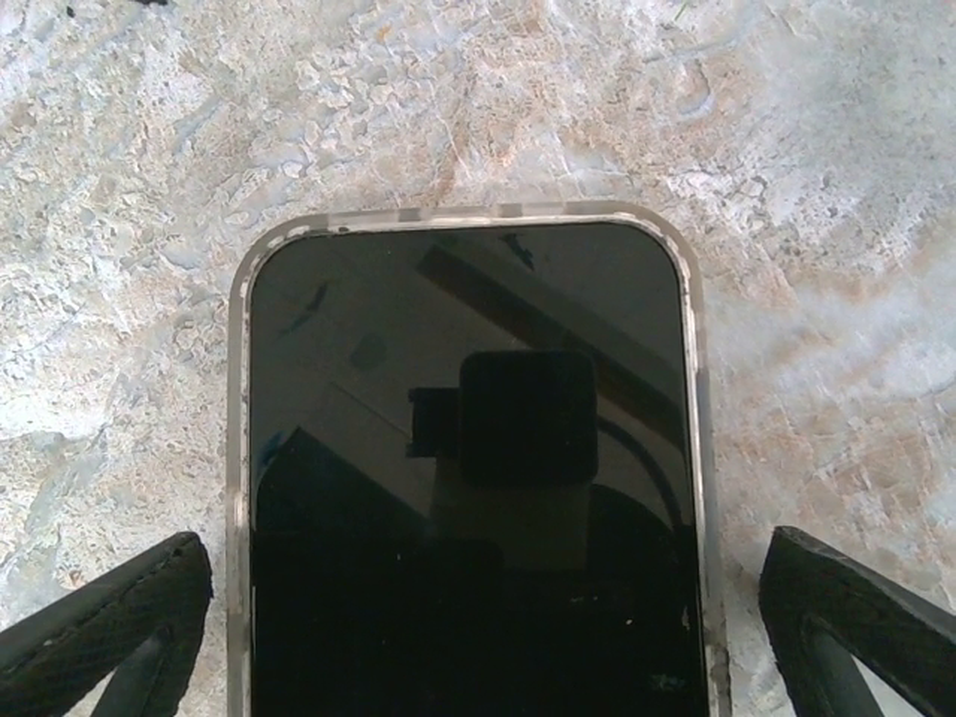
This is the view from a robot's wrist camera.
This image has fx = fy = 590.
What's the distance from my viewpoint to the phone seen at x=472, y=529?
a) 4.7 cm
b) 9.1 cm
b) 9.1 cm
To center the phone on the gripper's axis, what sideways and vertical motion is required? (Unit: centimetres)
left 0.2 cm, up 0.8 cm
